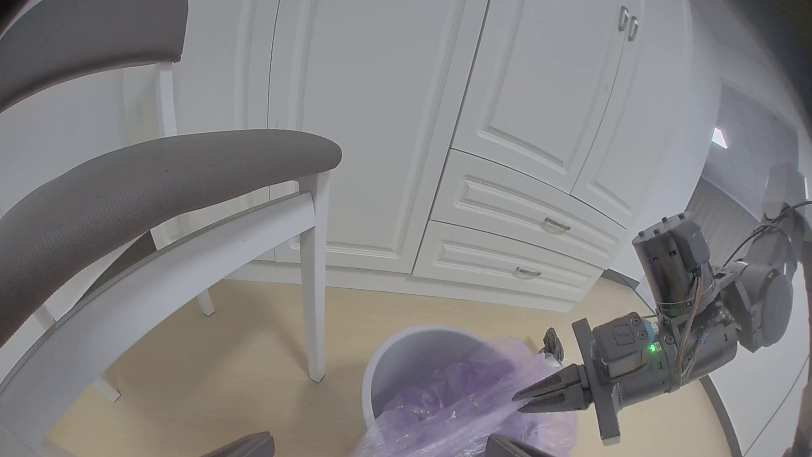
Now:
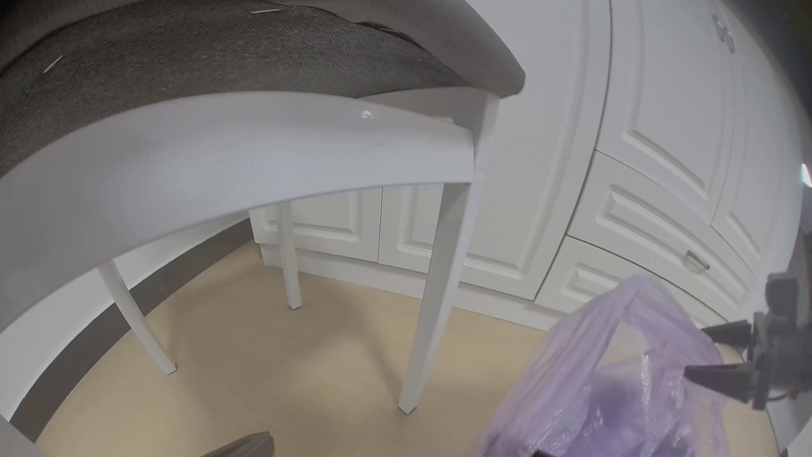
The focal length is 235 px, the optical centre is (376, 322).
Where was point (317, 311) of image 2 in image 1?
[229, 313]
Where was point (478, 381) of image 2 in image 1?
[371, 346]
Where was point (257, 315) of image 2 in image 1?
[177, 328]
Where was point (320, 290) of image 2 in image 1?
[229, 293]
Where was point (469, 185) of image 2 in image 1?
[313, 228]
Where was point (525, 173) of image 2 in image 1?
[388, 174]
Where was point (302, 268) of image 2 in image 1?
hidden
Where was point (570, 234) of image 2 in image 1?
[432, 218]
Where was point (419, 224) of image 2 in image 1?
hidden
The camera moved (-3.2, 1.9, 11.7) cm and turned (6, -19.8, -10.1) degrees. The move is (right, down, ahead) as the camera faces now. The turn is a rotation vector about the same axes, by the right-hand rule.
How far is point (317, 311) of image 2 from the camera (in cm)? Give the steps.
In image 1: (229, 313)
Lens distortion: too large to triangulate
Depth ~ 57.0 cm
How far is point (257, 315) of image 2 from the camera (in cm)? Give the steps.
In image 1: (177, 328)
Lens distortion: too large to triangulate
Depth ~ 54.8 cm
